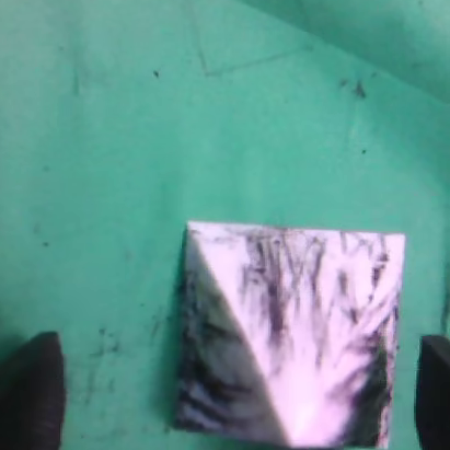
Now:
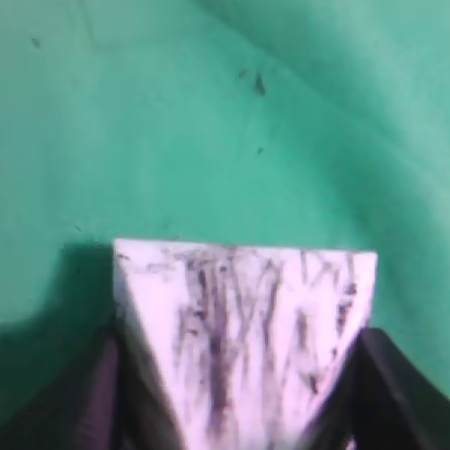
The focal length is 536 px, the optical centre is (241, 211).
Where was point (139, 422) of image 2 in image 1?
on the gripper
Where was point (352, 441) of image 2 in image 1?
on the gripper
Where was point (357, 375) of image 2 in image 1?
on the gripper
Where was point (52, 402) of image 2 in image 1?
on the gripper
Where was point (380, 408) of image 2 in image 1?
on the gripper
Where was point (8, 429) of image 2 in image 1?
on the gripper
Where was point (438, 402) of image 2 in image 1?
on the gripper
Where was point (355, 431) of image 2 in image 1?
on the gripper
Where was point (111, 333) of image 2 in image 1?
on the gripper
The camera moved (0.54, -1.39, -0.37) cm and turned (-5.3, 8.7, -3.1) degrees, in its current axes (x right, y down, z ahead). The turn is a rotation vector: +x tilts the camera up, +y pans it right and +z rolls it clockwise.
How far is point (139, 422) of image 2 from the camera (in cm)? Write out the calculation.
In image 1: it moves with the camera, so can't triangulate
Estimated depth ≈ 10.1 cm
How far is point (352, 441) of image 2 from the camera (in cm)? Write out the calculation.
In image 1: it moves with the camera, so can't triangulate
Estimated depth ≈ 10.9 cm
